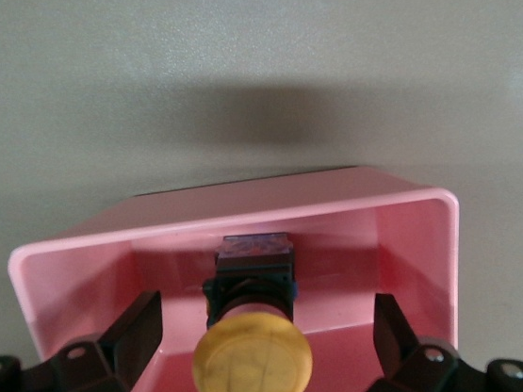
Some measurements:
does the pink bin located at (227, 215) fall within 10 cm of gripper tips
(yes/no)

Yes

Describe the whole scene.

A pink, open plastic container sits against a plain grey surface. Inside it is a dark device topped by a round yellow part, with a reddish section just beneath the yellow. Black gripper fingers reach in from the lower left and lower right.

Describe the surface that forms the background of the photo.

It is a plain, smooth, slightly shiny grey surface.

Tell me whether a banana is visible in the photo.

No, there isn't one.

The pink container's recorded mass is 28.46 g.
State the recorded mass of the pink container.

The recorded mass of the pink container is 28.46 g.

